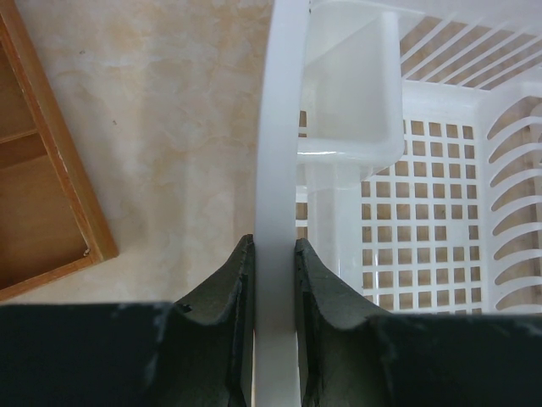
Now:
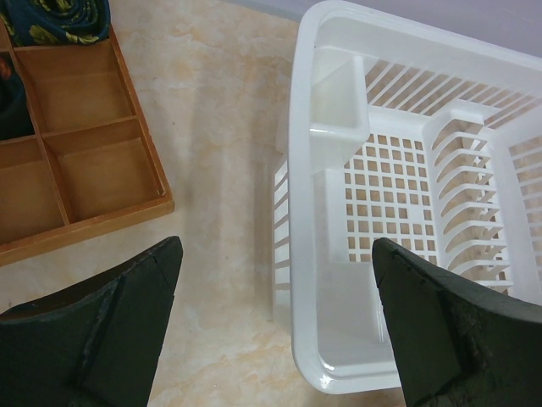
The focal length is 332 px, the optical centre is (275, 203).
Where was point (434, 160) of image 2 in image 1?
[488, 154]
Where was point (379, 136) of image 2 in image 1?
[414, 123]
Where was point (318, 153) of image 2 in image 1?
[323, 174]
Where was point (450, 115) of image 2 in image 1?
[521, 90]
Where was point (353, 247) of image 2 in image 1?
[370, 286]
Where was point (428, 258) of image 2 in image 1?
[470, 291]
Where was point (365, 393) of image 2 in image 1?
out of view
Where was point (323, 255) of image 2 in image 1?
hidden
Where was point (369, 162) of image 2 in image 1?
[398, 163]
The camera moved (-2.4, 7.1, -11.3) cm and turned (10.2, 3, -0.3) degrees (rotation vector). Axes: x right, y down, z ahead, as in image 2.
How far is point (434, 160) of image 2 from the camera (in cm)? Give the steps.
In image 1: (488, 154)
Lens distortion: small
Without the rotation = (488, 154) rotated by (-10.2, -3, 0.3) degrees = (462, 215)
Shift in y = 215 - 160 = 55 px
Pixels from centre = 215 - 203 = 12 px
Depth = (focal length × move down - pixels from centre × move ahead) / shift = (332 × 7.1 - 12 × (-11.3)) / 55 = (2357.2 - (-135.6)) / 55 = 2492.8 / 55 = 45.3 cm
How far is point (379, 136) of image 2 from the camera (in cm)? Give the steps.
In image 1: (414, 123)
Lens distortion: small
Without the rotation = (414, 123) rotated by (-10.2, -3, 0.3) degrees = (391, 185)
Shift in y = 185 - 136 = 49 px
Pixels from centre = 185 - 203 = -18 px
Depth = (focal length × move down - pixels from centre × move ahead) / shift = (332 × 7.1 - (-18) × (-11.3)) / 49 = (2357.2 - 203.4) / 49 = 2153.8 / 49 = 44.0 cm
